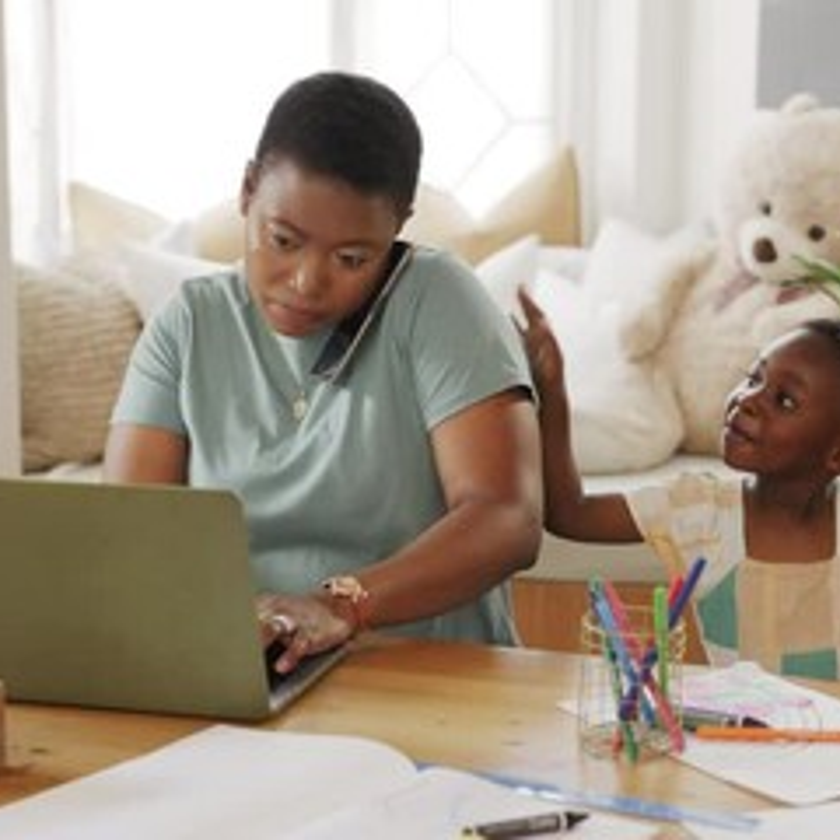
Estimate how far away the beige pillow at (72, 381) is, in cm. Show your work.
Endpoints: (71, 266), (76, 464)
Actual size ≈ 37.2 cm
Apparent size = sqrt((76 - 71)^2 + (464 - 266)^2) = 198 px
Focal length ≈ 2120 px
Distance from the camera = focal length * actual size / apparent size = 2120 * 37.2 / 198 = 398.3 cm
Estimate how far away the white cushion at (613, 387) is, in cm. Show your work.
Endpoints: (552, 270), (610, 474)
Actual size ≈ 39.9 cm
Apparent size = sqrt((610 - 552)^2 + (474 - 270)^2) = 212 px
Distance from the camera = focal length * actual size / apparent size = 2120 * 39.9 / 212 = 399.0 cm
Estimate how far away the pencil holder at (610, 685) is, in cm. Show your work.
Endpoints: (631, 604), (631, 760)
Actual size ≈ 12.0 cm
Apparent size = 760 - 604 = 156 px
Distance from the camera = focal length * actual size / apparent size = 2120 * 12.0 / 156 = 163.1 cm
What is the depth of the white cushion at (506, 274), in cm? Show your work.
Endpoints: (479, 281), (539, 239)
Actual size ≈ 14.8 cm
Apparent size = sqrt((539 - 479)^2 + (281 - 239)^2) = 73 px
Distance from the camera = focal length * actual size / apparent size = 2120 * 14.8 / 73 = 429.8 cm
